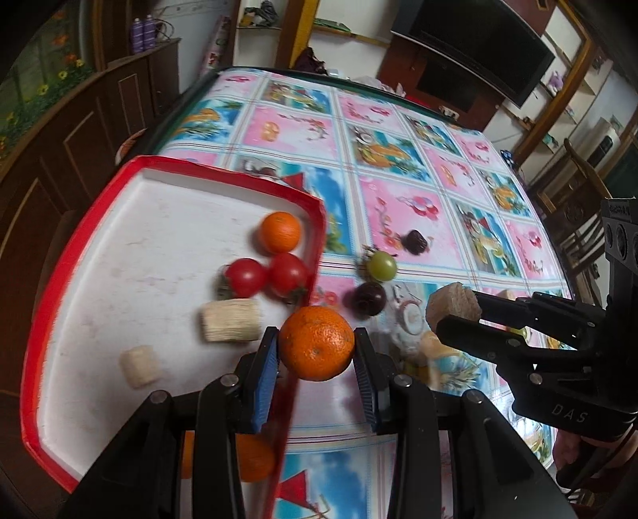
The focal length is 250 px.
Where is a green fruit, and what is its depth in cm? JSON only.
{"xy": [382, 265], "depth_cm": 20.2}
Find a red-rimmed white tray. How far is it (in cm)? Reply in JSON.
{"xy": [134, 276], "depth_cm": 15.6}
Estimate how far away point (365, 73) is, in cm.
115.7
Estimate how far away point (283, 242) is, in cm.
18.4
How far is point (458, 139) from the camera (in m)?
0.463
